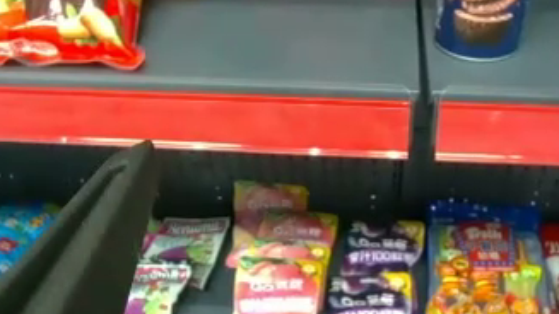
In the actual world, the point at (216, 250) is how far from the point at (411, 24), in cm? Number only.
44.9

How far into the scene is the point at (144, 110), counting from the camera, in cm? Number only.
41.7

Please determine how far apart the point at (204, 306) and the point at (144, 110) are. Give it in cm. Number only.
40.2

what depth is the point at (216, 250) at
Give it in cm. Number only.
79.3

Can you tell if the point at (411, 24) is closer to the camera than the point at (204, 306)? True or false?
true

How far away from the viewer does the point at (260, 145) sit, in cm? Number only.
40.6

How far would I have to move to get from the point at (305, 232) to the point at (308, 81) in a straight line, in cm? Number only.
43.1

